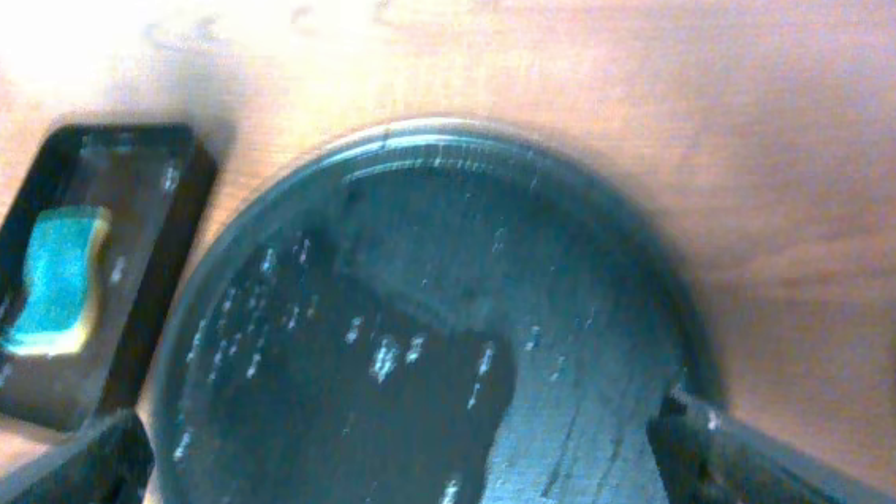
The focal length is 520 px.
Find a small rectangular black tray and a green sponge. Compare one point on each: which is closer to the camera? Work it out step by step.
Small rectangular black tray: pixel (135, 170), depth ≈ 48.7 cm
Green sponge: pixel (51, 328), depth ≈ 41.1 cm
Comparison: 41.1 < 48.7
Closer: green sponge
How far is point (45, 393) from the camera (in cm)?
41.8
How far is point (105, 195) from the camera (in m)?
0.486
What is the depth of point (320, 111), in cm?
45.2
